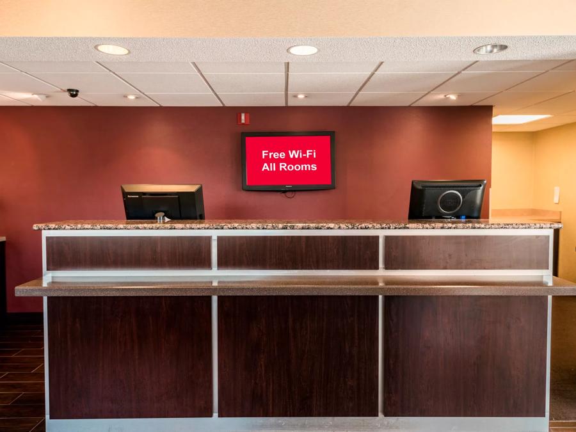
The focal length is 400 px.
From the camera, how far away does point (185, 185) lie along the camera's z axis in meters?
2.89

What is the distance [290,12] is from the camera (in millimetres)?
2367

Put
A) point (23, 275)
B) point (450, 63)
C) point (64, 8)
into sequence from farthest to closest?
point (23, 275) → point (450, 63) → point (64, 8)

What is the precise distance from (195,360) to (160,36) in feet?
6.31

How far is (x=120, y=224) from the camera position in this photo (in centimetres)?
242

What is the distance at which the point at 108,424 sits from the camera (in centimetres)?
237

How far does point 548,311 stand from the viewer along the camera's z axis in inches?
93.6

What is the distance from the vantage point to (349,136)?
493 centimetres

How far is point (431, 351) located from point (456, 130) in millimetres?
3384

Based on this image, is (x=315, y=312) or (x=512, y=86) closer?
(x=315, y=312)

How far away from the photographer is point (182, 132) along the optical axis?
4902mm

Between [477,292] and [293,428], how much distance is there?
132cm

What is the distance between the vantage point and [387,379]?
2393mm

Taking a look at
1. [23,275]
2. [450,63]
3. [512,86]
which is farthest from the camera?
[23,275]

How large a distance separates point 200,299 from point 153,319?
0.98 ft

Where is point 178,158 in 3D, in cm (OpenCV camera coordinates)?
(-133, -70, 492)

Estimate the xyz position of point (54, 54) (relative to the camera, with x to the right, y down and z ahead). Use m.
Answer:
(-1.54, -1.06, 2.66)

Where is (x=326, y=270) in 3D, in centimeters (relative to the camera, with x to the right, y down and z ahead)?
(23, 33, 242)

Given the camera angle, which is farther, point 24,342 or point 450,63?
point 24,342

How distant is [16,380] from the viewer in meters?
3.21

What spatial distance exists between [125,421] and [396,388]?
1.61 meters

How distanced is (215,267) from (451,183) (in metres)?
1.71

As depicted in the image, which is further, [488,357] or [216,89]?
[216,89]
